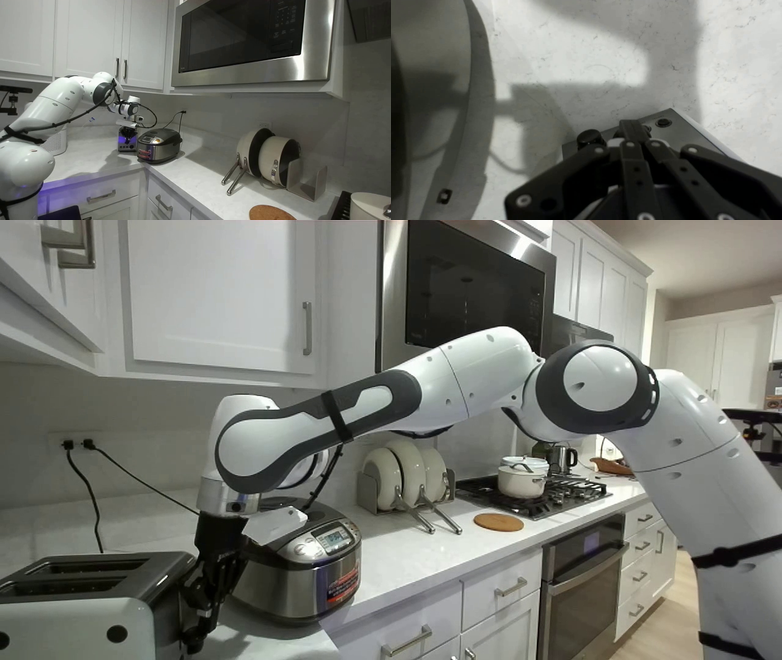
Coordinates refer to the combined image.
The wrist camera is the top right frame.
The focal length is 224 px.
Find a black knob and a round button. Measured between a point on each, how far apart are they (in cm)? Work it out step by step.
Black knob: pixel (589, 138), depth ≈ 21.3 cm
Round button: pixel (663, 122), depth ≈ 22.8 cm
Difference in the image plane ≈ 7.6 cm
Depth difference = 22.8 - 21.3 = 1.5 cm
Total distance = sqrt(difference in the image plane^2 + depth difference^2) = sqrt(7.6^2 + 1.5^2) = 7.7 cm
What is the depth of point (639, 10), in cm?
22.3
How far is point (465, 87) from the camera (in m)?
0.173
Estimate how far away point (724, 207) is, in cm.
7.3
